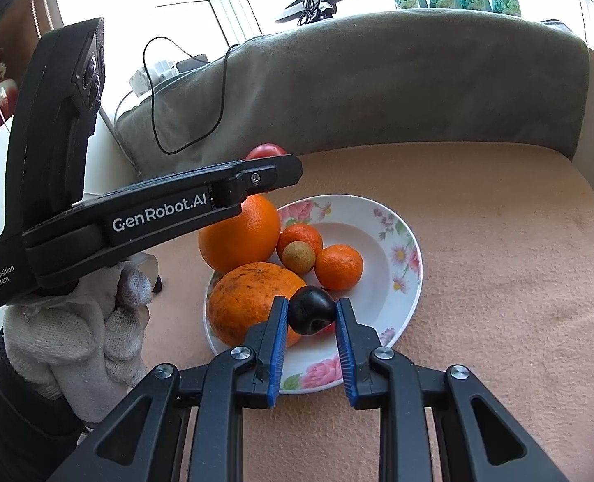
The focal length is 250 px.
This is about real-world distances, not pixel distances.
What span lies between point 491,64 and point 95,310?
38.8 centimetres

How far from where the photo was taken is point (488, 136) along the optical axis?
0.771ft

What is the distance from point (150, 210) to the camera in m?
0.07

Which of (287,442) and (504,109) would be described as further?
(504,109)

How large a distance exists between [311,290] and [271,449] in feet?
0.39

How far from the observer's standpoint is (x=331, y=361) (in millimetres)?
145

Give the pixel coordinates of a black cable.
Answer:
(152, 118)

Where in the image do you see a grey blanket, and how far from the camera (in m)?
(389, 76), 0.225 m

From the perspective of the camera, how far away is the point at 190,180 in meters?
0.07

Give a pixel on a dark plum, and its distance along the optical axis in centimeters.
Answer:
(311, 310), 11.2 centimeters

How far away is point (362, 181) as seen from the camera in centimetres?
27.9

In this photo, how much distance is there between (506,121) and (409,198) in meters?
0.18

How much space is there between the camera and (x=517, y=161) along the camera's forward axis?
0.681 ft

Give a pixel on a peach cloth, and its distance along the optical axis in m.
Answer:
(492, 269), 0.157 m

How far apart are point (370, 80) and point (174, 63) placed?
36.8 centimetres

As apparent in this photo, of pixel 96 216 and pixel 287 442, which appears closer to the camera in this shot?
pixel 96 216

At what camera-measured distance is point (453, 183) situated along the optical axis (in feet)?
0.75

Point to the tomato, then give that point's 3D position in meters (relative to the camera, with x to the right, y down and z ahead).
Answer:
[266,150], at (-0.020, -0.056, 0.150)

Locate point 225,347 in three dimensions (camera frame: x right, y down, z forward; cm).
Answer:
(-5.4, 8.0, 17.2)

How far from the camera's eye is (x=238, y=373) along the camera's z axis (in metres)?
0.07

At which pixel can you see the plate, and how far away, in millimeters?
[393, 277], 169 millimeters

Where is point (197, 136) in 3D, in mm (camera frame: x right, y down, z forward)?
(-162, -168, 362)

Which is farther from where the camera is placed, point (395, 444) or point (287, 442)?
point (287, 442)
